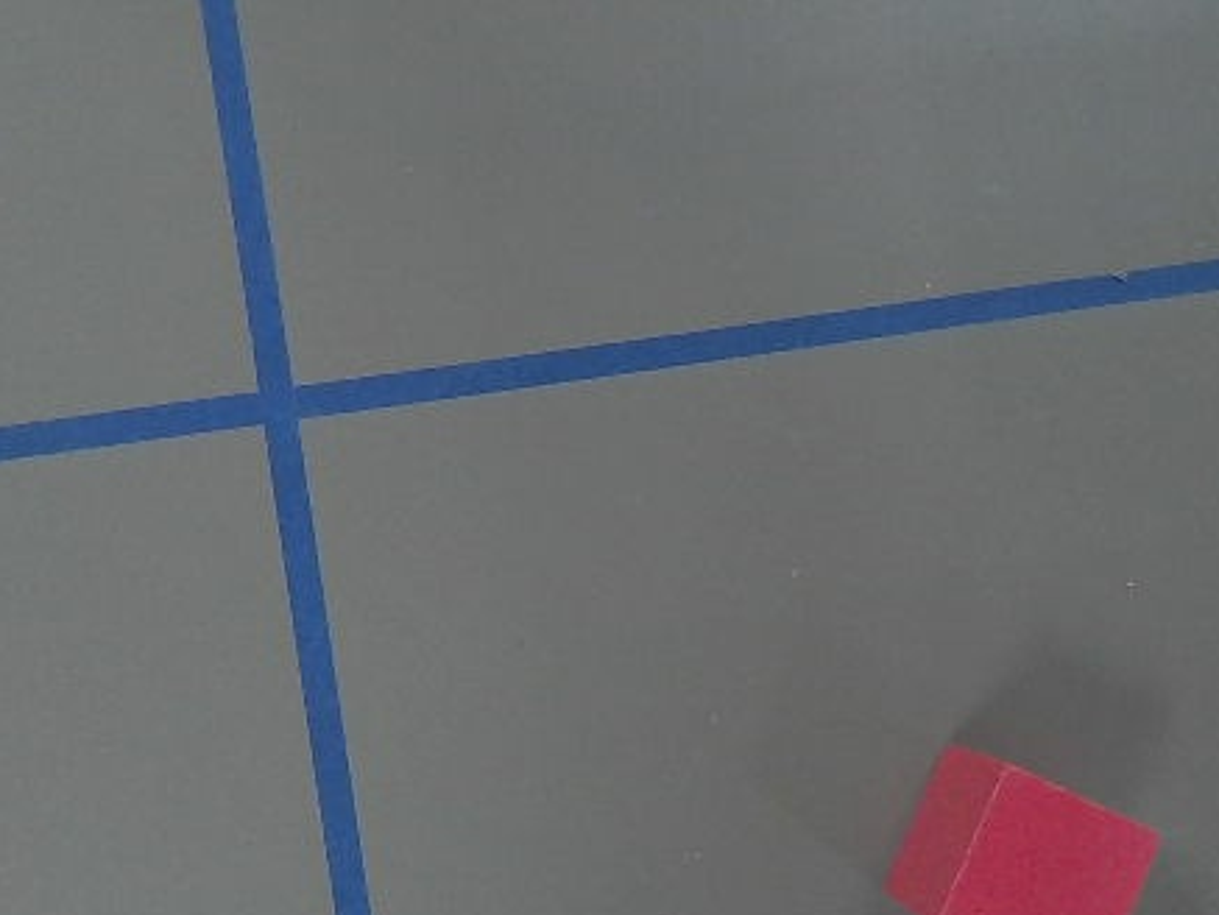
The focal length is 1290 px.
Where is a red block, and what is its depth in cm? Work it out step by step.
Pixel: (1013, 866)
Edges: (912, 822), (1127, 914)
Size in pixels = √((1127 - 912)² + (914 - 822)²) = 234 px
Real size ≈ 6.6 cm
Distance from the camera = focal length × real size / size in pixels = 1290 × 6.6 / 234 = 36.4 cm
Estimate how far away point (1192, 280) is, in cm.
42.0
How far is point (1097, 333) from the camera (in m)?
0.416
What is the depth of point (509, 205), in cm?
39.8
